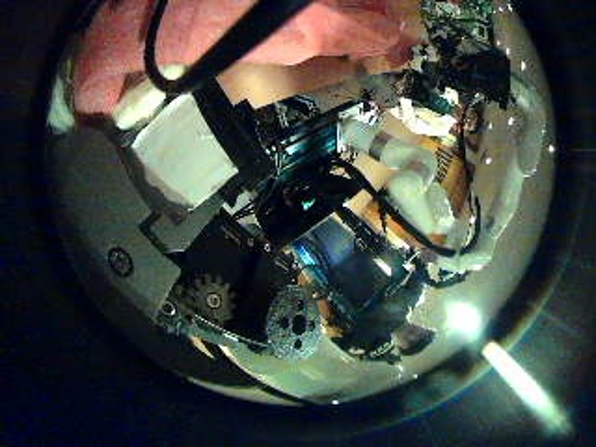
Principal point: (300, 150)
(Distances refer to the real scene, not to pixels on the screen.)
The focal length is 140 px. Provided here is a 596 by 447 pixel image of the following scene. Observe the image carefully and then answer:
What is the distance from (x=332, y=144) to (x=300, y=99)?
0.192m

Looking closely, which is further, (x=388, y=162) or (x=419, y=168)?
(x=388, y=162)

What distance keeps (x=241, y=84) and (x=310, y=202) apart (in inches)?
16.43

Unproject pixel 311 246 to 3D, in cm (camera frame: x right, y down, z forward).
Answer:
(6.2, 50.6, 65.1)

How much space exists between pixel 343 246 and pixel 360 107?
71.0 centimetres

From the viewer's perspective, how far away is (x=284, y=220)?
17.54 inches

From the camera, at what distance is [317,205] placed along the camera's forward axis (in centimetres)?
44.6

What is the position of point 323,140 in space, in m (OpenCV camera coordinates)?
(0.076, -0.034, 0.461)

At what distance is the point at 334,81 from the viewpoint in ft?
0.992

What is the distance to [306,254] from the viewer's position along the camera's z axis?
2.036 ft

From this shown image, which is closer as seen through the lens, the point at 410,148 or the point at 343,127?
the point at 410,148

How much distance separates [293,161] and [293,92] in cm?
22.4

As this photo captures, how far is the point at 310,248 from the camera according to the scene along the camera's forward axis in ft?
2.102

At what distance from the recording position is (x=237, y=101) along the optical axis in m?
0.218

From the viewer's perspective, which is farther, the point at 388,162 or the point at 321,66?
the point at 388,162

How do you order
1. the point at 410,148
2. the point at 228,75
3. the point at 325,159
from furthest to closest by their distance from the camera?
1. the point at 325,159
2. the point at 410,148
3. the point at 228,75

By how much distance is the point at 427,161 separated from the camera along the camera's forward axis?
275 millimetres

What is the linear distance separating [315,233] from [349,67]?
816mm

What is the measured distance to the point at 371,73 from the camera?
0.356m

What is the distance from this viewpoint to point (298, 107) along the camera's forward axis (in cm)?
45.7

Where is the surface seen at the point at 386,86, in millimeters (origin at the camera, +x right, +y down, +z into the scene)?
(583, -434, 806)

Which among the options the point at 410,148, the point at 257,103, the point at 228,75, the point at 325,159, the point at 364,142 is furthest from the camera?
the point at 325,159

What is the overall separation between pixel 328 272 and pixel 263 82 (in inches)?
32.60
